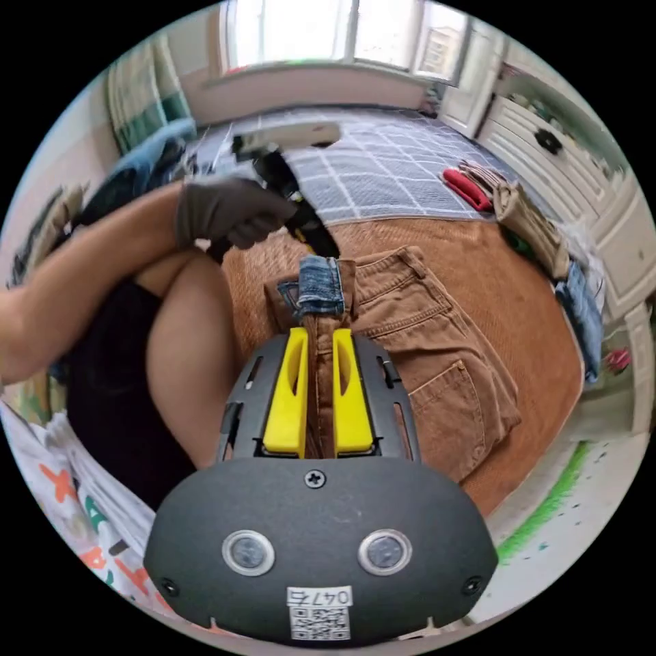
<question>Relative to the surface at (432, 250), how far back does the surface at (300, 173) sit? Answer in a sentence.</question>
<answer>The camera's distance to the surface at (300, 173) is greater than its distance to the surface at (432, 250) by 9.8 cm.</answer>
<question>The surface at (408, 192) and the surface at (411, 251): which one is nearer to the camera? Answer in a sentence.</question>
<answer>The surface at (408, 192) and the surface at (411, 251) differ in depth, and the closer of them is the surface at (411, 251).</answer>
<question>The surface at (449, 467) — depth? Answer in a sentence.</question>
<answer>The surface at (449, 467) has a depth from the camera of 23.8 cm.</answer>
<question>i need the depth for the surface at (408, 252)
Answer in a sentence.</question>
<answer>The distance between the lens and the surface at (408, 252) is 37.9 cm.</answer>
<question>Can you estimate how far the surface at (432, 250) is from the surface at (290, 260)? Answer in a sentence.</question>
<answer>The Euclidean distance from the surface at (290, 260) to the surface at (432, 250) measures 35.2 cm.</answer>
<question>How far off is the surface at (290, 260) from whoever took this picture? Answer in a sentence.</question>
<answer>Looking through the camera, the surface at (290, 260) is about 39.2 cm away.</answer>
